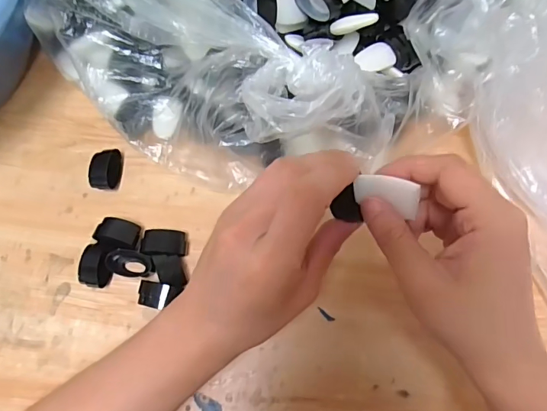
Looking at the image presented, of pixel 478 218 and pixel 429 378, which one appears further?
pixel 429 378

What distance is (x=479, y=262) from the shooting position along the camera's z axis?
0.20m

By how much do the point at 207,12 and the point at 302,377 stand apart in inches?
9.88

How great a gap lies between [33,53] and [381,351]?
39.6cm

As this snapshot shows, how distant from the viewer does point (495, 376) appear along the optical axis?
20.3cm

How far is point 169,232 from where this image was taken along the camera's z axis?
0.34 m

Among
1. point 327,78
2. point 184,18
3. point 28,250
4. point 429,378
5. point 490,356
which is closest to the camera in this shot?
point 490,356

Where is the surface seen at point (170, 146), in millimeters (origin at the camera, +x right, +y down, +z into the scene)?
(-79, -45, 327)

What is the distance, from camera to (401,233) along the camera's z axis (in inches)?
8.80

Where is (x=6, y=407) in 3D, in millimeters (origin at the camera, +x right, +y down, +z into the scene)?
(-189, 142, 300)

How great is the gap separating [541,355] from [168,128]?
0.28 meters

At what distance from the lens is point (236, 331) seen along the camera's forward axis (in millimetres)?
225

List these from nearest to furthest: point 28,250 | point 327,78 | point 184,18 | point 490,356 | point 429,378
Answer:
point 490,356 < point 327,78 < point 184,18 < point 429,378 < point 28,250

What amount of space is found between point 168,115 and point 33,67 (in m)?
0.17

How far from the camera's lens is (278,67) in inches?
10.09

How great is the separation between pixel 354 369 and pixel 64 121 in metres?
0.32

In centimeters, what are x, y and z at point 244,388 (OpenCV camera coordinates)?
(-2.1, 12.9, 30.1)

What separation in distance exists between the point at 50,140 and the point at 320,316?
0.27m

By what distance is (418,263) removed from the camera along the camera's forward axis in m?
0.21

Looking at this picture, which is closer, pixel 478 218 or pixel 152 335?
pixel 478 218

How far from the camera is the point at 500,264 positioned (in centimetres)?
20.2

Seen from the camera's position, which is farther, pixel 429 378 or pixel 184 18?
pixel 429 378

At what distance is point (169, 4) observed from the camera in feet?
0.88
